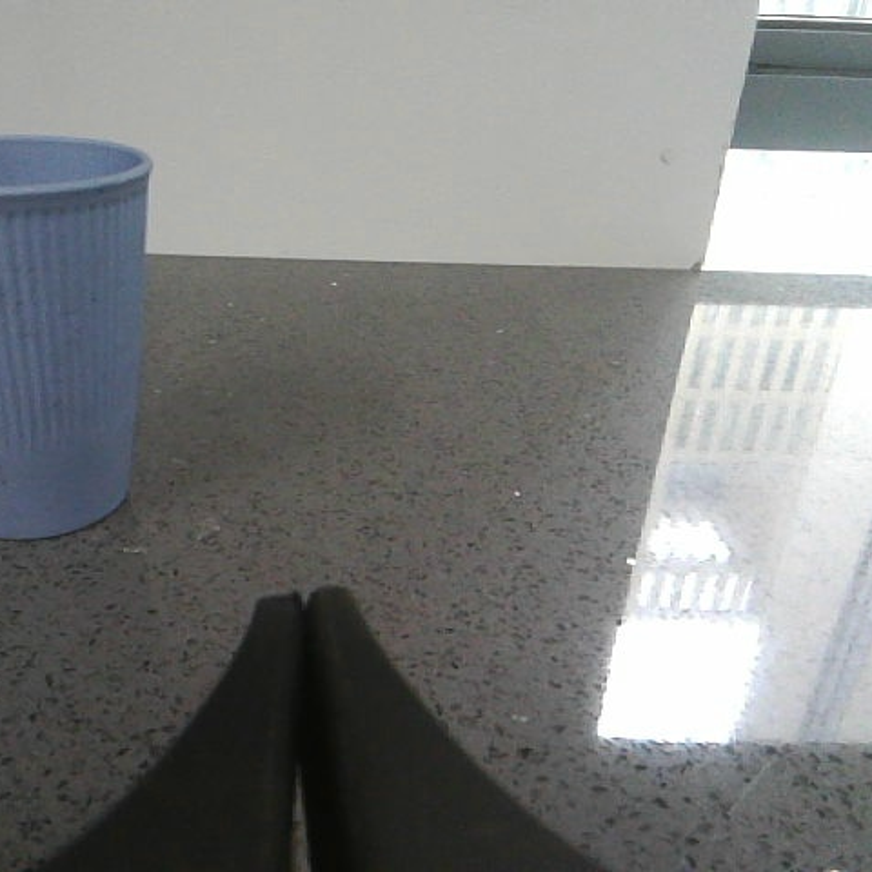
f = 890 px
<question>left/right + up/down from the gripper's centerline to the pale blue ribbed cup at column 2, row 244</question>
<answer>76 mm left, 33 mm up</answer>
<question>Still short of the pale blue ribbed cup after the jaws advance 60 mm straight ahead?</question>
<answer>Yes</answer>
